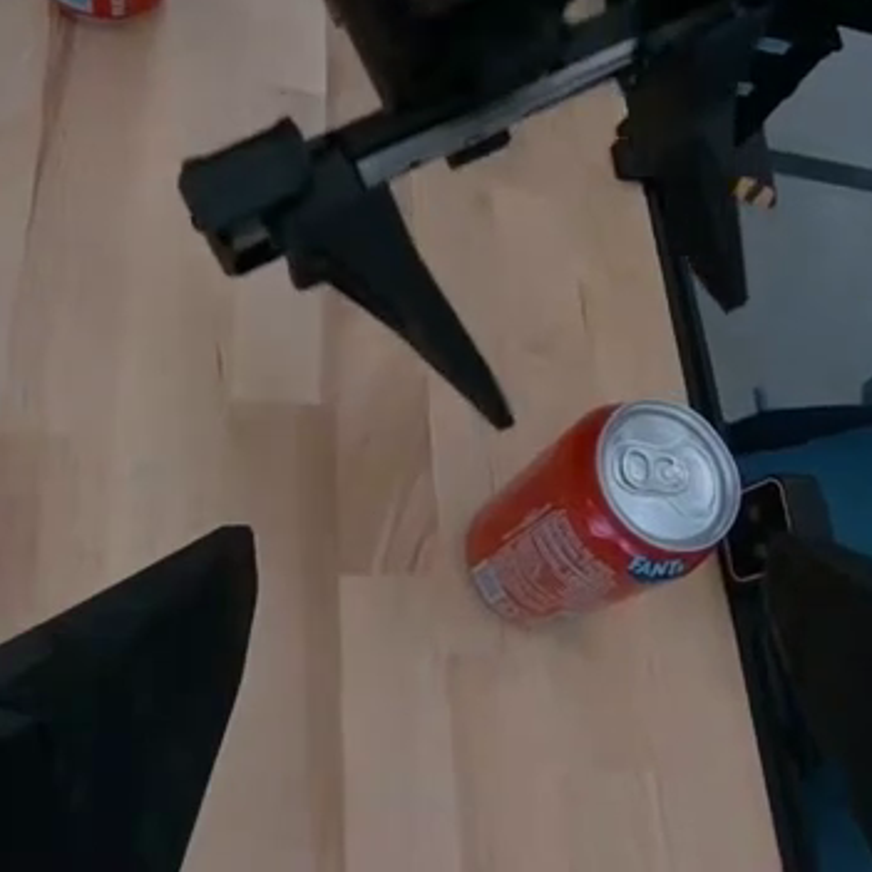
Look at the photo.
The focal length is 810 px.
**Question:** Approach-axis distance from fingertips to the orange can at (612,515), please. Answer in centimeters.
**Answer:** 14.0

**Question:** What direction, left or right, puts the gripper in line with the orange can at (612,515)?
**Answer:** right

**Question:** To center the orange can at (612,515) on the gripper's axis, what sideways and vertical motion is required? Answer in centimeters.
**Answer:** right: 4.0, down: 5.9

